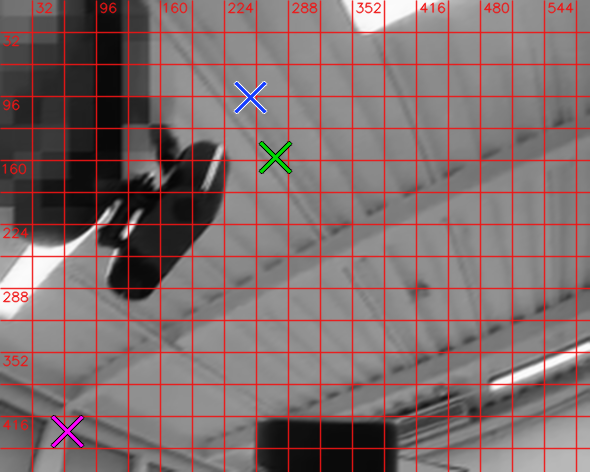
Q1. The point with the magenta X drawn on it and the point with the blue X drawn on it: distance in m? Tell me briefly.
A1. Best guess: 3.20 m.

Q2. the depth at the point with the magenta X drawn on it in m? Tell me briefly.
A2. Around 2.64 m.

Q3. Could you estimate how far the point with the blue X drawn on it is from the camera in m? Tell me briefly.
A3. Estimated at 1.68 m.

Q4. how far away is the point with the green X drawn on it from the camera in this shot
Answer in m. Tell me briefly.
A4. It's 1.84 m away.

